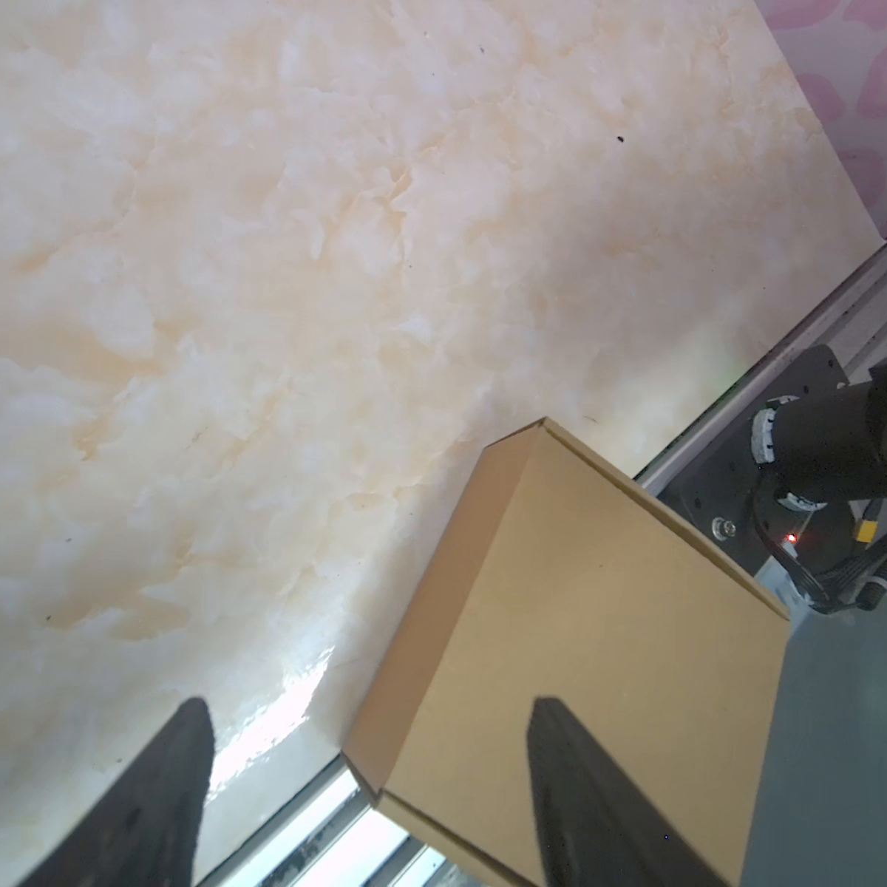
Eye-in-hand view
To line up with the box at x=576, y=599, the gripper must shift right.
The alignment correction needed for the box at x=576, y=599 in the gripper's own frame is 3 inches to the right and 2 inches down.
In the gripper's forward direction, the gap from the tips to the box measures 4 inches.
